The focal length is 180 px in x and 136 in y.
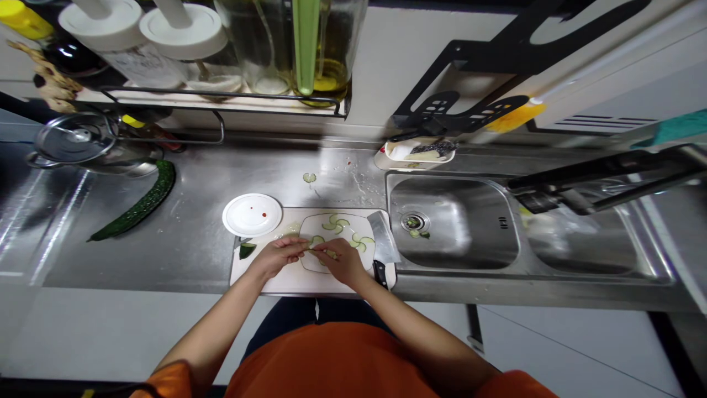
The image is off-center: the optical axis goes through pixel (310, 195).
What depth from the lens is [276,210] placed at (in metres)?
0.45

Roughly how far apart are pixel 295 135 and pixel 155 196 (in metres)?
0.43

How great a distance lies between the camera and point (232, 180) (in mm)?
508

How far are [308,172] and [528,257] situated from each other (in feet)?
2.26

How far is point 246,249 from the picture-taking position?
1.368 feet

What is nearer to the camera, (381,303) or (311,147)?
(381,303)

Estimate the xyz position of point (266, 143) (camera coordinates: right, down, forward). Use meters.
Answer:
(-0.134, -0.209, 0.530)

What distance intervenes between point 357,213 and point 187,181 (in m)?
0.49

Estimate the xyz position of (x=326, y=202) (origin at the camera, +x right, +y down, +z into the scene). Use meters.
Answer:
(0.043, 0.027, 0.484)

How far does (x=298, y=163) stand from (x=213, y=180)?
254mm

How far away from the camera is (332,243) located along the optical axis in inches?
13.41

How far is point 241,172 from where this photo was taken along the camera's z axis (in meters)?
0.52

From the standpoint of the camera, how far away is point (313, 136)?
505 millimetres

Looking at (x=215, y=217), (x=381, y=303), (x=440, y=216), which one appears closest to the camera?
(x=381, y=303)

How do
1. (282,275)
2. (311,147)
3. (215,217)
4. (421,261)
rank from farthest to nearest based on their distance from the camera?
(421,261) → (311,147) → (215,217) → (282,275)

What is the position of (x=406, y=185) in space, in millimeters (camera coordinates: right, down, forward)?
(365, -52, 670)

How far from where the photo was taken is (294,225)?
0.45 meters

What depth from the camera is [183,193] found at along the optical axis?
49.4 cm

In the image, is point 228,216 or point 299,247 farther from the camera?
point 228,216

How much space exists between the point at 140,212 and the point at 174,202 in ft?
0.25

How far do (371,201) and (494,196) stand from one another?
1.342ft

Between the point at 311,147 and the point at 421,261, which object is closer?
the point at 311,147

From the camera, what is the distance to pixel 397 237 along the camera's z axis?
2.162 ft
